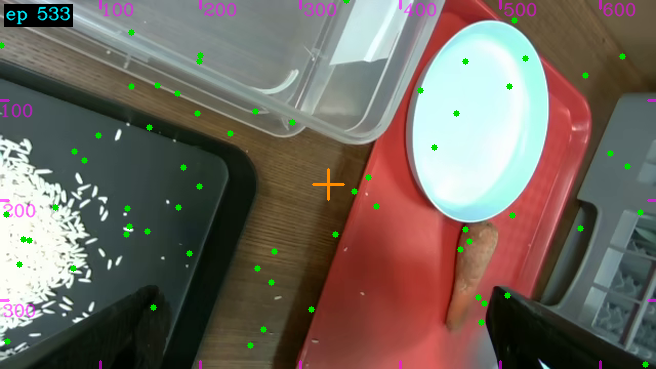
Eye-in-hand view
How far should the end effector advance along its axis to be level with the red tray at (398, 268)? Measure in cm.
18.1 centimeters.
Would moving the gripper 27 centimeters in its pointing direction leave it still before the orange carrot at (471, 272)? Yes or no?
No.
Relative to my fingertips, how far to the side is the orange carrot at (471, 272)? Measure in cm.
14.5 centimeters right.
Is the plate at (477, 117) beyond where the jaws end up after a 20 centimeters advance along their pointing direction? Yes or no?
Yes.
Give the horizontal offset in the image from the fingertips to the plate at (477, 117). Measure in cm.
14.7 centimeters right.
